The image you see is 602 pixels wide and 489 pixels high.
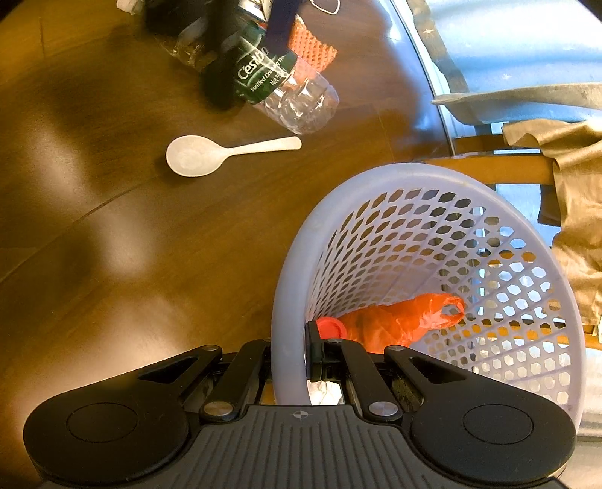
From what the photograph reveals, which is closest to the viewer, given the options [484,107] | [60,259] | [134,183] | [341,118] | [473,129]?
[60,259]

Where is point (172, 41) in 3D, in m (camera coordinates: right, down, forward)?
(-0.087, -0.165, 0.159)

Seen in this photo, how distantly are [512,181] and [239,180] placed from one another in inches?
15.60

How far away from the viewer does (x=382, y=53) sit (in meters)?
0.372

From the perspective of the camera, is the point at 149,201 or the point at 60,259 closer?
the point at 60,259

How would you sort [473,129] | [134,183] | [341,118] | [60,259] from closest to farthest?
[60,259], [134,183], [341,118], [473,129]

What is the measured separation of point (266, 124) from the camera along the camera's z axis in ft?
0.789

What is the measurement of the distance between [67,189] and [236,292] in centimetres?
15.0

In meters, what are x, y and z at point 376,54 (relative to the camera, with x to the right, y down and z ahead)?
(0.144, -0.327, 0.357)

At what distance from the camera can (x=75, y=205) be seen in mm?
143

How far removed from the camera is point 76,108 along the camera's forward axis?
0.439ft

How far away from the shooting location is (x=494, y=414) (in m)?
0.041

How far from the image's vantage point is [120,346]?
0.165 m

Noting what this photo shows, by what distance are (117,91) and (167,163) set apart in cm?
7.0

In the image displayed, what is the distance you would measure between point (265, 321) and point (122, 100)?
213 mm

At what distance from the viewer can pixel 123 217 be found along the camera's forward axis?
166mm

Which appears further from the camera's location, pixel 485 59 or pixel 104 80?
pixel 485 59

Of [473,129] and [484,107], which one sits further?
[473,129]

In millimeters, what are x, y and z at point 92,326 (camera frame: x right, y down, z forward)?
(-126, 44, 152)

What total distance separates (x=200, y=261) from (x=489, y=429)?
20.0 cm

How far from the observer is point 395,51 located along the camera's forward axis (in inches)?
16.51

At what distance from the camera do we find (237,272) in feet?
0.747

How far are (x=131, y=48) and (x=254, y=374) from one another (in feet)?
0.768
